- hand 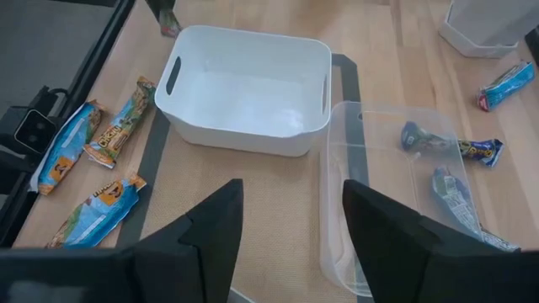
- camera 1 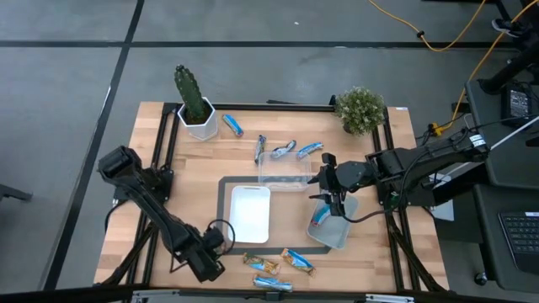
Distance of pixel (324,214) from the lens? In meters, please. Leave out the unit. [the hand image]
0.333

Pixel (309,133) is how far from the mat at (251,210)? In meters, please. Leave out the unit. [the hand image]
0.116

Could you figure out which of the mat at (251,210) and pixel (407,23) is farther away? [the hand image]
pixel (407,23)

